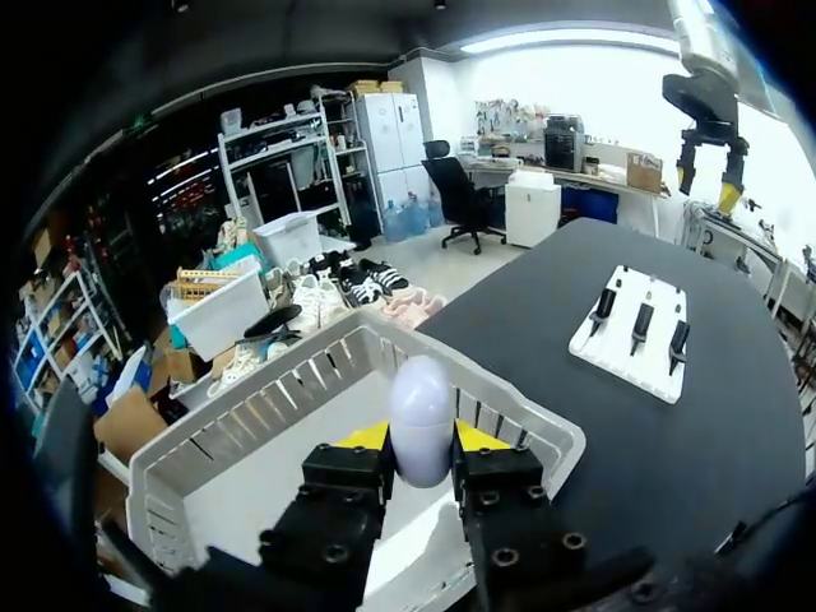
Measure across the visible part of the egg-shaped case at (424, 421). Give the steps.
Physical size ≈ 2.2 cm
Endpoints: (389, 421), (453, 421)
Apparent size = 453 - 389 = 64 px
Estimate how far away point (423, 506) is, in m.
0.178
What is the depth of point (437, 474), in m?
0.092
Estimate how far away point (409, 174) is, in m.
3.124
